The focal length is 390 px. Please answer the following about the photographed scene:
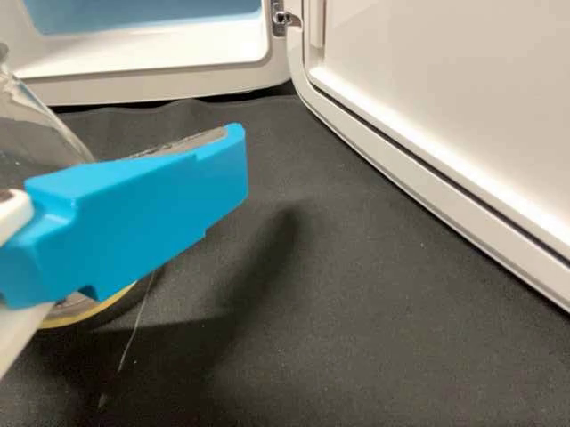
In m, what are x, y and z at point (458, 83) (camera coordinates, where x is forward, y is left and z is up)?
(0.165, -0.074, 0.055)

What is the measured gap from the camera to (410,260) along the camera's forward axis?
7.43 inches

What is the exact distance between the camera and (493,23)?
0.466 feet

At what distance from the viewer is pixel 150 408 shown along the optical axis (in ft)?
0.490

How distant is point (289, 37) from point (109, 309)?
20.7 cm

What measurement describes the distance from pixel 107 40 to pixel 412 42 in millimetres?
283

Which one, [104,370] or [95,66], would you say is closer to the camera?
[104,370]

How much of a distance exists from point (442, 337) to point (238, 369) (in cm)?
8.4

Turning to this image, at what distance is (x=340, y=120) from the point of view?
0.804ft

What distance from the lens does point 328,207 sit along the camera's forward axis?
21.9cm

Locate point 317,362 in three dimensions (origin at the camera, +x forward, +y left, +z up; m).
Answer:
(0.156, -0.014, -0.060)

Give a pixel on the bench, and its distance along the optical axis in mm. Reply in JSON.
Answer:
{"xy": [356, 294], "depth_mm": 178}

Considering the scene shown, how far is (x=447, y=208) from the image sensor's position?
18.4cm

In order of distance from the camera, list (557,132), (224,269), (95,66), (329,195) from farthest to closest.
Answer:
(95,66), (329,195), (224,269), (557,132)

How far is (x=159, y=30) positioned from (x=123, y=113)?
0.098m

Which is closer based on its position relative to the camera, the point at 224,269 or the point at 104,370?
the point at 104,370

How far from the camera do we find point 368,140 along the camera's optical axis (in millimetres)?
226

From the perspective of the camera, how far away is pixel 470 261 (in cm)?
18.6
